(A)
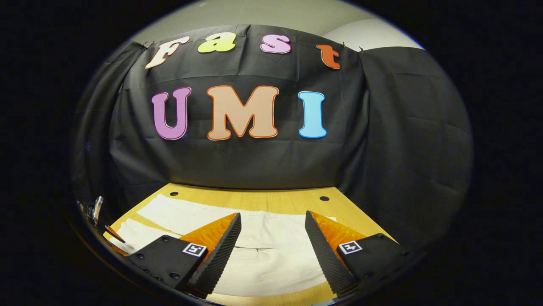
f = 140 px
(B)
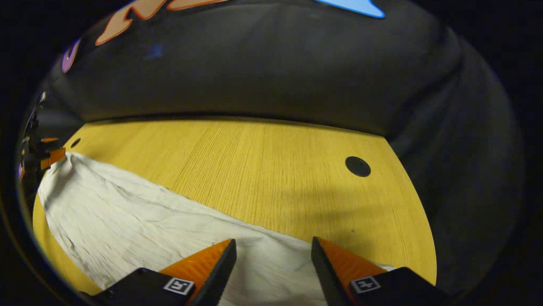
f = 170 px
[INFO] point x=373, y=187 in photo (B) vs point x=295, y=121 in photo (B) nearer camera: Point x=373, y=187 in photo (B).
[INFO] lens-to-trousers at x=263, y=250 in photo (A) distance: 29.1 cm.
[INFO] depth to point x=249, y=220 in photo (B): 18.9 cm.
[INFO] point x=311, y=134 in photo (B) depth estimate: 35.9 cm.
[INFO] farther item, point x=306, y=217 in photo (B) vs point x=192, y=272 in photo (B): Point x=306, y=217 in photo (B).
